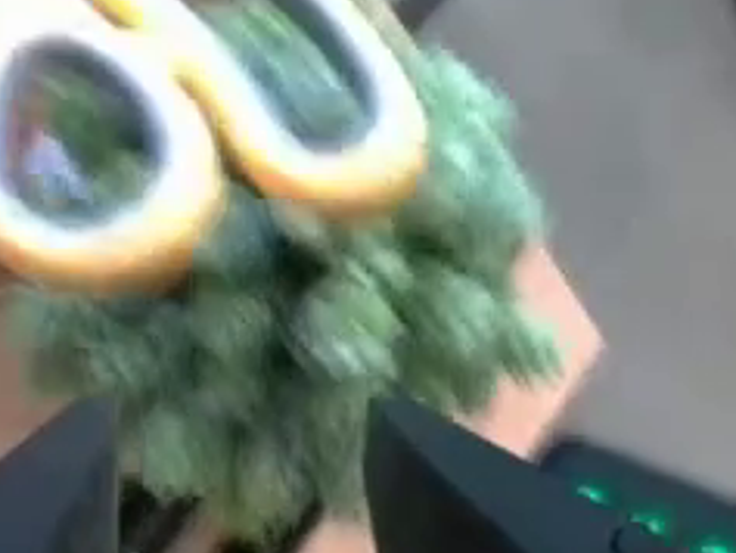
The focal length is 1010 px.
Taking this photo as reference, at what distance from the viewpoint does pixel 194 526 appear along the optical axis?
0.351 meters

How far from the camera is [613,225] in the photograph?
6.303 ft

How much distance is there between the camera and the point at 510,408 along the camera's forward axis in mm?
467

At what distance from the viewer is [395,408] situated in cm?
10.5

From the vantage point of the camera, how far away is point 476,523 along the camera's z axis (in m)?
0.082

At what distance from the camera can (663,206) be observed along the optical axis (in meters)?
2.008

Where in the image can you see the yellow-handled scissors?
(159, 60)

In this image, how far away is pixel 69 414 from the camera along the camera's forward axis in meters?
0.095

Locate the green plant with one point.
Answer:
(299, 340)

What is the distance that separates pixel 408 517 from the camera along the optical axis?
0.314 ft
